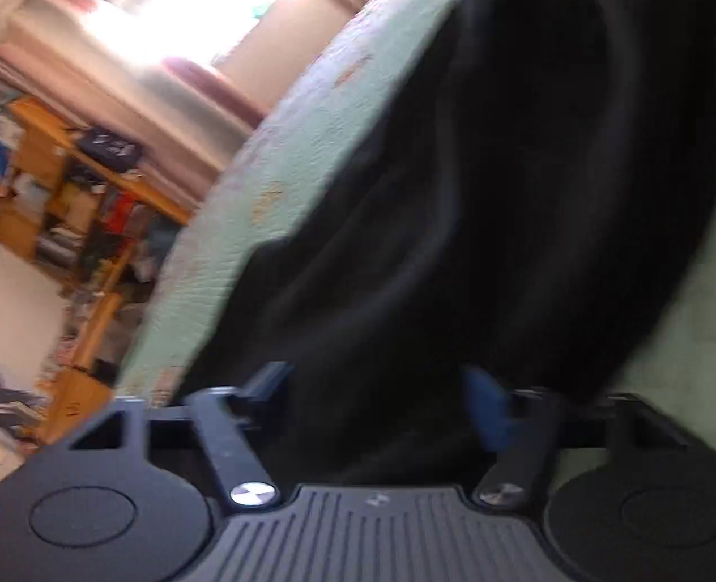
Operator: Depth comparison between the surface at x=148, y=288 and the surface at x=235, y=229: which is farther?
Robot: surface at x=148, y=288
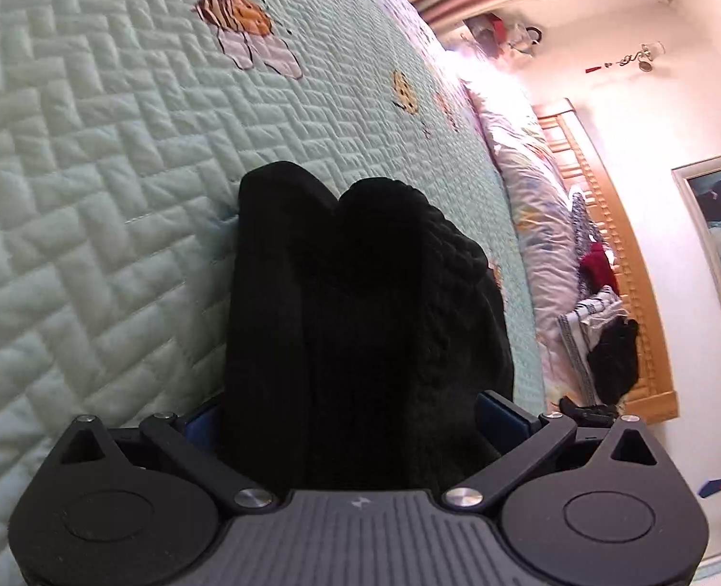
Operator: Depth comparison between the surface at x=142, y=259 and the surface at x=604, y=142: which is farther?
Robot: surface at x=604, y=142
